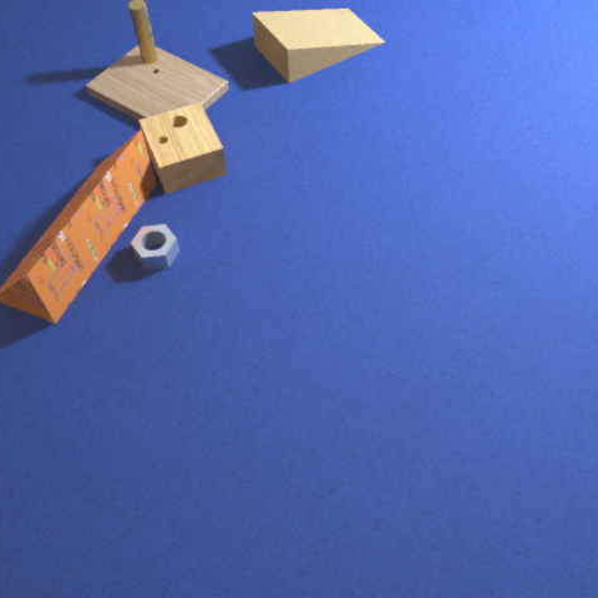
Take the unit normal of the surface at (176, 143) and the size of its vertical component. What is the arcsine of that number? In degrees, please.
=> 90
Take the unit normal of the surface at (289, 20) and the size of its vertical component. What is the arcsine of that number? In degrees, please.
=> 71
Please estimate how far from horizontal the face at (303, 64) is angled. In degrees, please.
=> 90
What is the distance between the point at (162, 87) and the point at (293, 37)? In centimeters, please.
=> 14
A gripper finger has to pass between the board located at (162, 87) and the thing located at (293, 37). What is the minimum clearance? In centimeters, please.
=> 5
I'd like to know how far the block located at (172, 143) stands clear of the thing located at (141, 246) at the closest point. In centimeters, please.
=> 5
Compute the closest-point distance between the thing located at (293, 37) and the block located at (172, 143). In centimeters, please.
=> 10
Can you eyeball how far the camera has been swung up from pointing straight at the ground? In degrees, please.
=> 34
